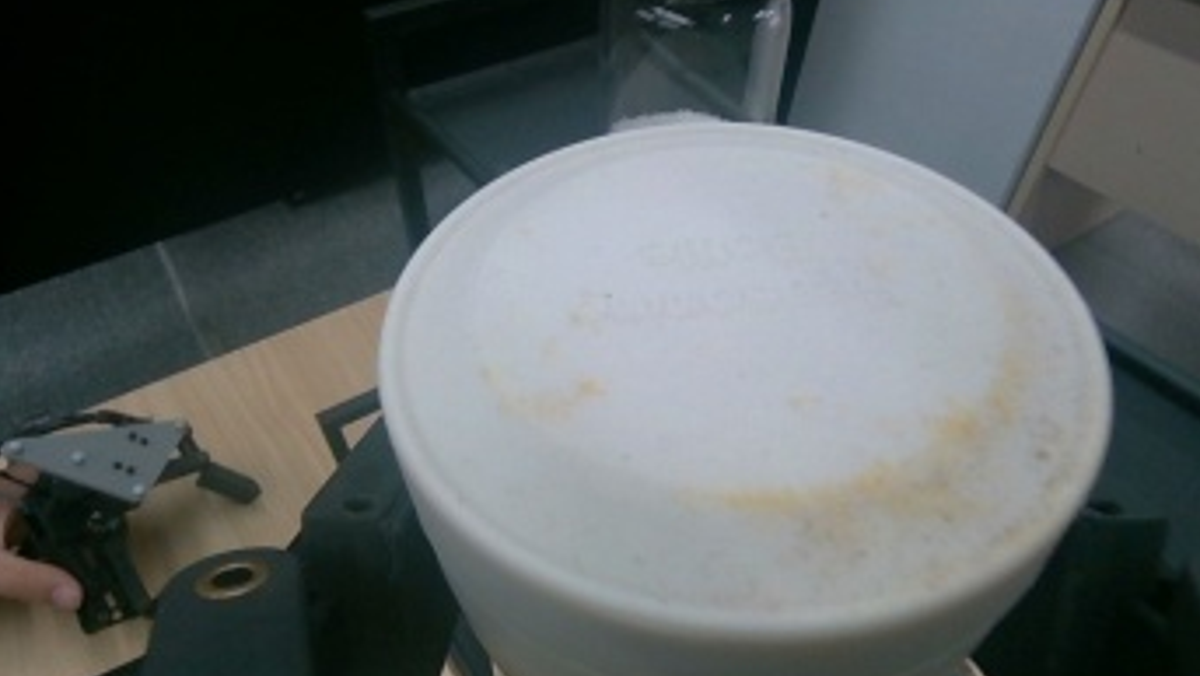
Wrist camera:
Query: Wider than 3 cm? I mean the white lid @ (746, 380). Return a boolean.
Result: True
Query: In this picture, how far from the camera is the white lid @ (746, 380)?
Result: 0.063 m.
